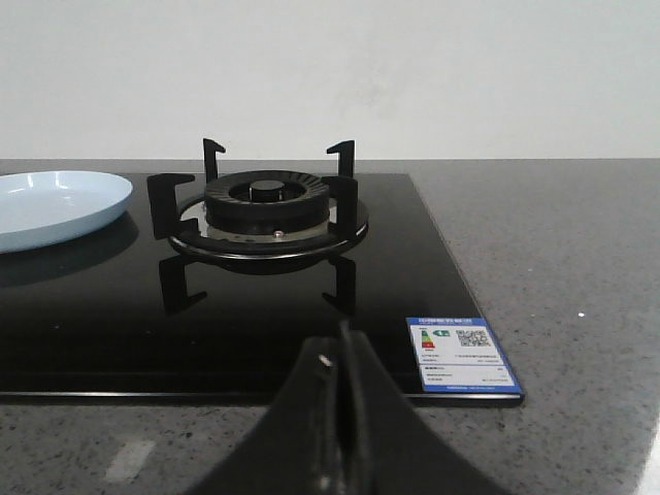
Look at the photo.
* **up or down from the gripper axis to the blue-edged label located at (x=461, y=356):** Down.
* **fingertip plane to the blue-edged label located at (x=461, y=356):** 12.8 cm.
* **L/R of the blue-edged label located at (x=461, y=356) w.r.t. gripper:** Right.
